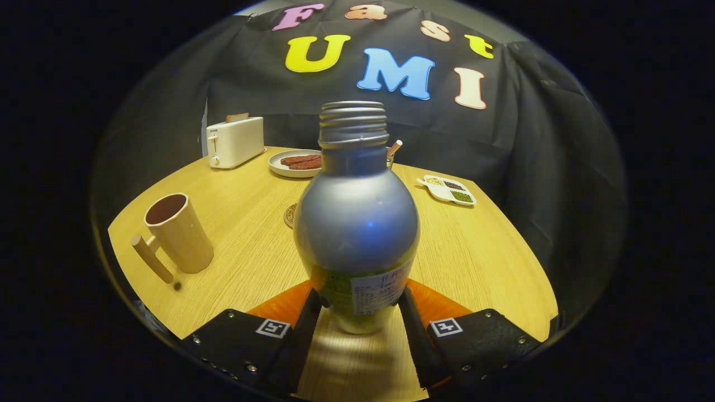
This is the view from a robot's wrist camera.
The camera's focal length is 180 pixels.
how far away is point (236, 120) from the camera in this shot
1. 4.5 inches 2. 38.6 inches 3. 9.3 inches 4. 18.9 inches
4
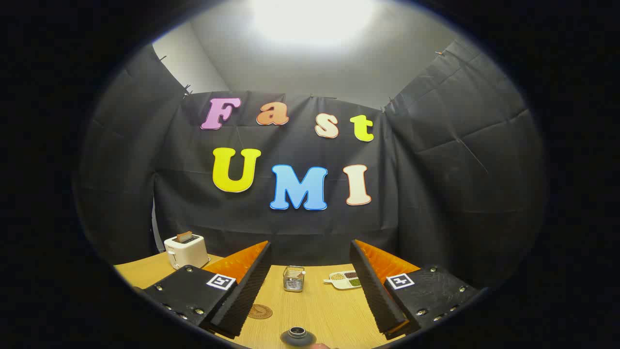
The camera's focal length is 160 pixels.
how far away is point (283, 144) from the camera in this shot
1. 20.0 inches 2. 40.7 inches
2
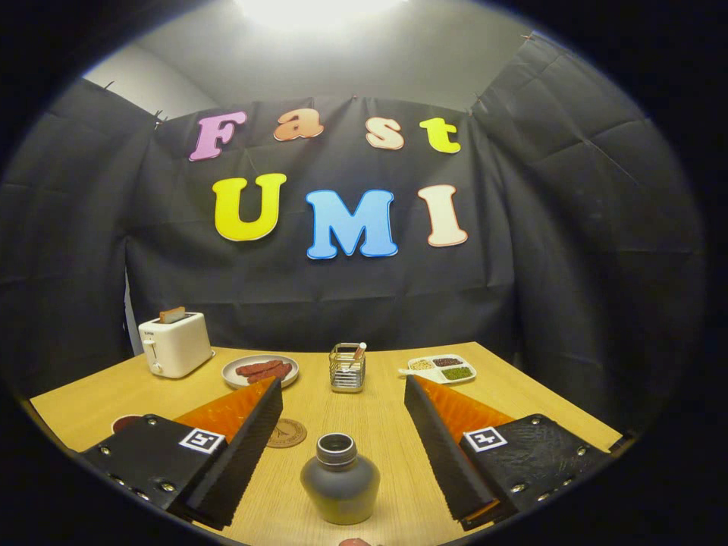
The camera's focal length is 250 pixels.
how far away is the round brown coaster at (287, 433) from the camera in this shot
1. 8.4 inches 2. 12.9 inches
2
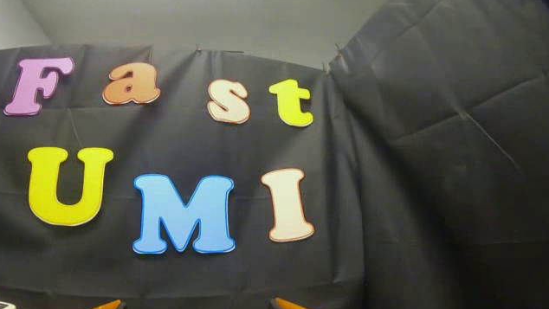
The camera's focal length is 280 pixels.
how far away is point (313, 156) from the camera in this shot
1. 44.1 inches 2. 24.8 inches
1
